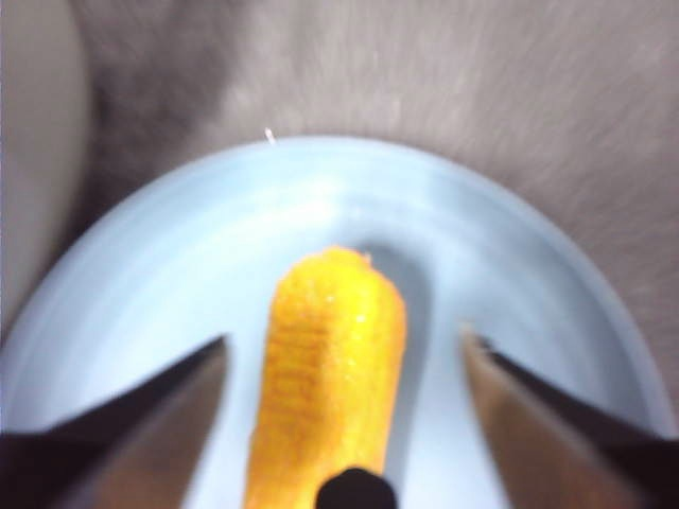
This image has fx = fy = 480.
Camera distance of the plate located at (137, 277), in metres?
0.165 m
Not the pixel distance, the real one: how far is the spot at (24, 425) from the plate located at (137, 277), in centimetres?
5.8 cm
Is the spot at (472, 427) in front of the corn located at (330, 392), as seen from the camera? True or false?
false
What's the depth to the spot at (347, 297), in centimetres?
12.8 cm
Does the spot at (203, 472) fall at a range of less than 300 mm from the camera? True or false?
true
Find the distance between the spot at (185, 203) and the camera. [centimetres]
16.3 cm
